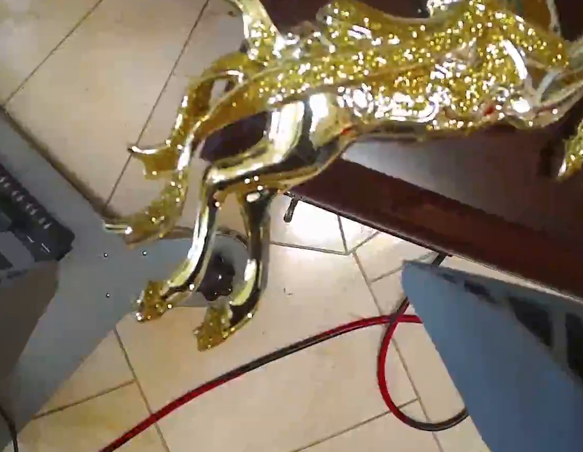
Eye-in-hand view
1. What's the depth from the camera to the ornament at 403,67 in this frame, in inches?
About 4.5 in
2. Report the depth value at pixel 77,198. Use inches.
About 28.2 in
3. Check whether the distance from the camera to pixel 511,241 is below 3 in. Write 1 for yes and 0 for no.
0
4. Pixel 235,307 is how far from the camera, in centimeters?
About 12.5 cm
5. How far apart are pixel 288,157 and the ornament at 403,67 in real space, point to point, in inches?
About 1.3 in
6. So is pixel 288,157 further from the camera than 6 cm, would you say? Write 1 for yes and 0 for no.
1
